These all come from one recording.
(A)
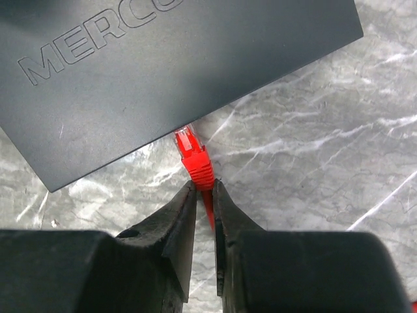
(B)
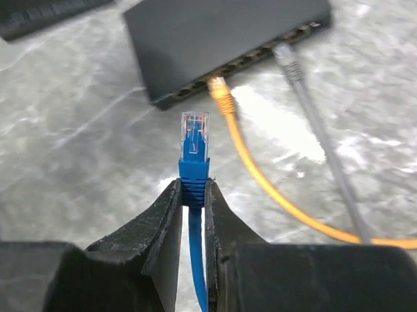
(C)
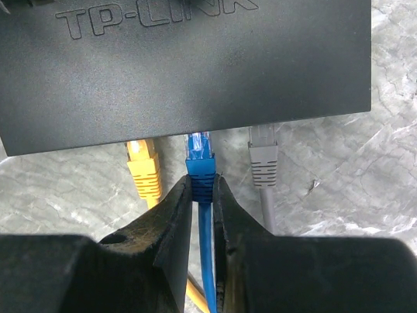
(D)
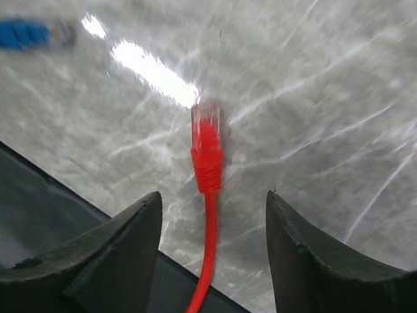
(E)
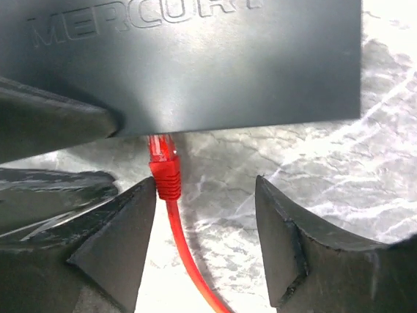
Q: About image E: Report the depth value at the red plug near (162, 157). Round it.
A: About 6in.
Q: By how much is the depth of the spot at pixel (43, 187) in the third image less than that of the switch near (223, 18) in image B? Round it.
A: 3in.
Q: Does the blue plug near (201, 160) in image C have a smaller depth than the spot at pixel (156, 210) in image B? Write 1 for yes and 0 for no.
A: 0
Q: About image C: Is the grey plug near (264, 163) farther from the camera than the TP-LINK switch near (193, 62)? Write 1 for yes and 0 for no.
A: 1
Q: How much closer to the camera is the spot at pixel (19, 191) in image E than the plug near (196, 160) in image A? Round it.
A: 2in.
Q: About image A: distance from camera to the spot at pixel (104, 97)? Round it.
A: About 4in.
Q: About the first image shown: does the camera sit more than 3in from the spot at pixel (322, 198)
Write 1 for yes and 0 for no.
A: 1
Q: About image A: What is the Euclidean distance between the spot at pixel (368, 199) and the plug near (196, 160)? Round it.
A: About 4in.
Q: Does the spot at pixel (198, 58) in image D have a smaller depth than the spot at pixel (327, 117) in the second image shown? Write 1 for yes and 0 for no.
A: 1
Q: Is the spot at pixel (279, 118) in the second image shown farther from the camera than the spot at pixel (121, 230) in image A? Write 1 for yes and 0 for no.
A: 1
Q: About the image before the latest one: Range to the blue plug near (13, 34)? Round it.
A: About 7in.
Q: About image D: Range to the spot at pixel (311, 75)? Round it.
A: About 6in.
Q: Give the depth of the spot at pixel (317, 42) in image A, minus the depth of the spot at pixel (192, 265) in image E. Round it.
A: -2in.
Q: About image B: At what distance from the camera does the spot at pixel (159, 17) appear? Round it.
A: About 11in.
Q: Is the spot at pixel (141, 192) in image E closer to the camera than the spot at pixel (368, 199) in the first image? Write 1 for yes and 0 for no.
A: 1
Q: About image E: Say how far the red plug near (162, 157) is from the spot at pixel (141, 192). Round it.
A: About 1in.
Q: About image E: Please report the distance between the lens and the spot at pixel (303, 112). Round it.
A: About 4in.
